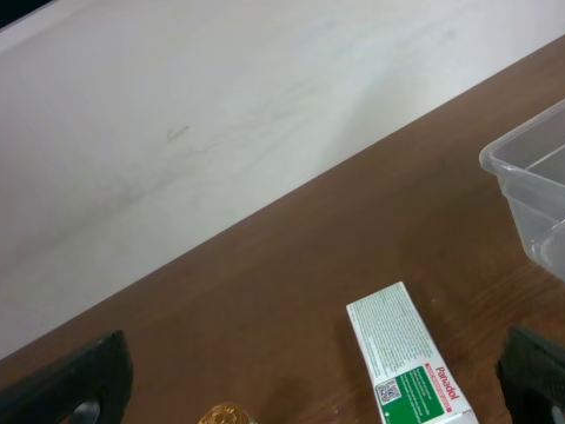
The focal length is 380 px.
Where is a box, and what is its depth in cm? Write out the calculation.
Pixel: (416, 388)
Edges: (372, 382), (438, 352)
Span in pixels = √((438 − 372)² + (382 − 352)²) = 72 px
True span ≈ 4.8 cm
Depth = focal length × true span ÷ span in pixels = 380 × 4.8 ÷ 72 = 25.3 cm
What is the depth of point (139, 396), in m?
0.395
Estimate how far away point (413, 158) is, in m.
0.539
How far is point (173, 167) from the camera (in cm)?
58.1
